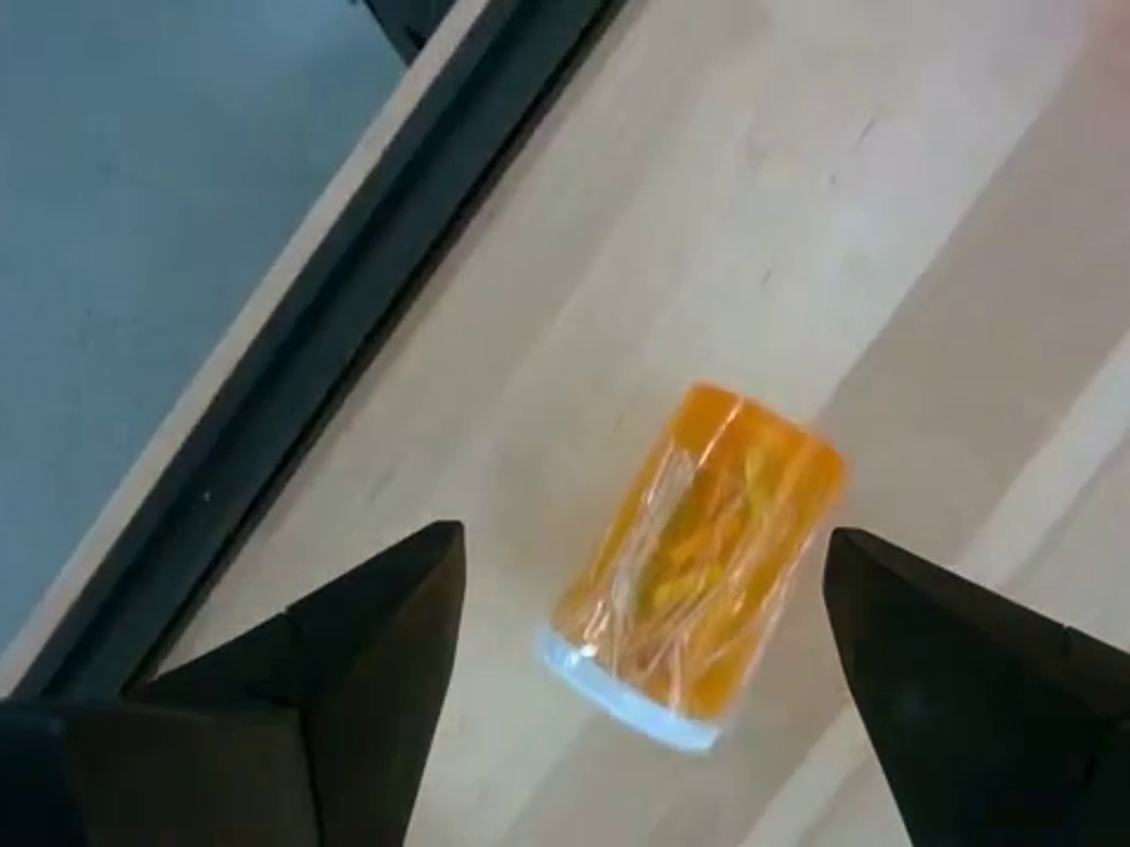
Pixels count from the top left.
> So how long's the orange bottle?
68 mm
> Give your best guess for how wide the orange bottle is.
38 mm
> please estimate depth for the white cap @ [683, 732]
149 mm
